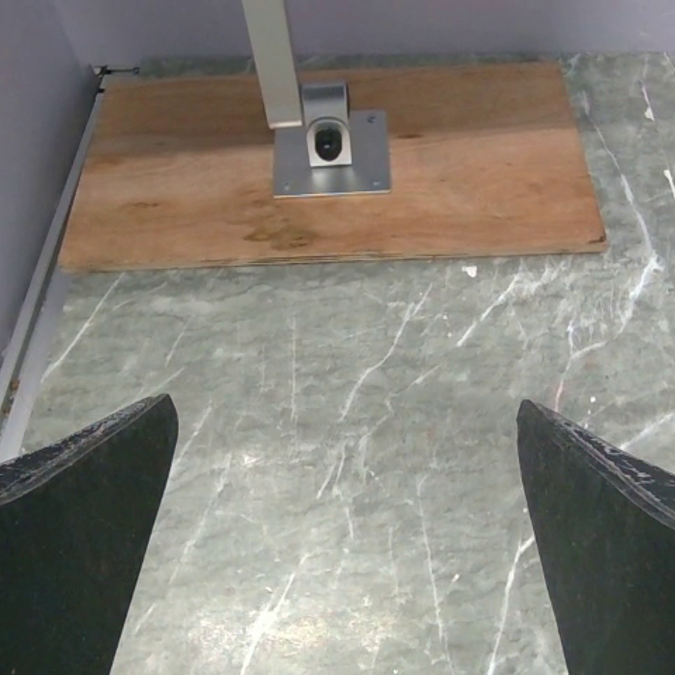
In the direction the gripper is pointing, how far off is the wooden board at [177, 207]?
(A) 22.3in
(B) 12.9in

B

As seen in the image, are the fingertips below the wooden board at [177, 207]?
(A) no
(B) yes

B

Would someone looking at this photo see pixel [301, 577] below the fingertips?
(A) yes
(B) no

A

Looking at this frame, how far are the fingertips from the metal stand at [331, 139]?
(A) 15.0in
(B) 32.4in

A

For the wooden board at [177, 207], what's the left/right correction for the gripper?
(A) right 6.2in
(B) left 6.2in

B

